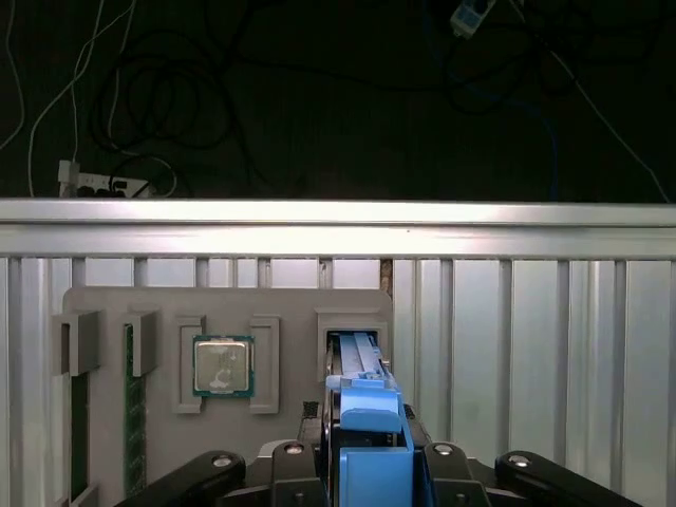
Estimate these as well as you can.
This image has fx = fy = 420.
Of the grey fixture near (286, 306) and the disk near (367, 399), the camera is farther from the grey fixture.
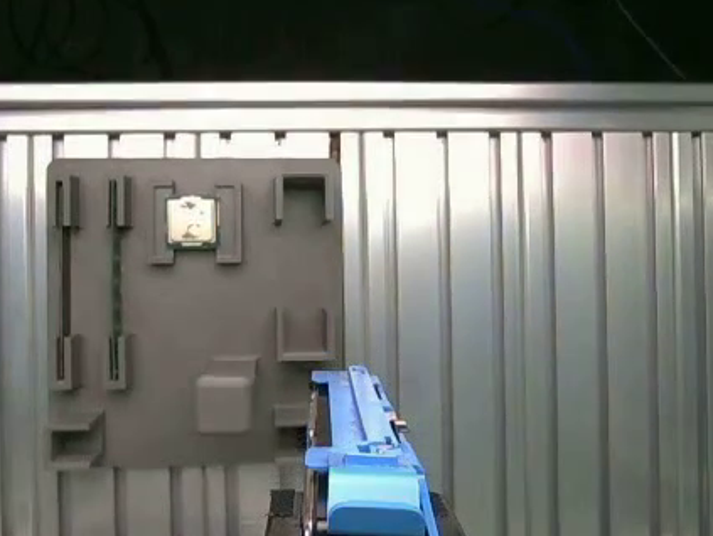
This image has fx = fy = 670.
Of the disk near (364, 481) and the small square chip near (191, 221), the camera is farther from the small square chip.
